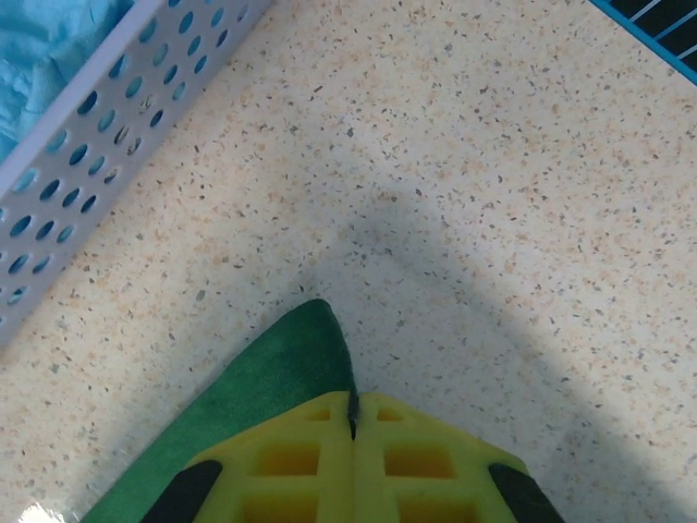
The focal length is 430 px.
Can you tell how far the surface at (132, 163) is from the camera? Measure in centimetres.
The range from the camera to the surface at (132, 163) is 18.0 centimetres.

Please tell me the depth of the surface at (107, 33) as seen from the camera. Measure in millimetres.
From the lens, the surface at (107, 33) is about 166 millimetres away.

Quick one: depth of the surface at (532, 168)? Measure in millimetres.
The surface at (532, 168) has a depth from the camera of 221 millimetres.

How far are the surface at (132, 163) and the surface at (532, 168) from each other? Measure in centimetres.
Measured in 3D, the distance from the surface at (132, 163) to the surface at (532, 168) is 19.3 centimetres.

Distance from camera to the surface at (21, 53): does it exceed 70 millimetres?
yep

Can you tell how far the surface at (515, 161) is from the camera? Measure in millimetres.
From where the picture was taken, the surface at (515, 161) is about 220 millimetres away.

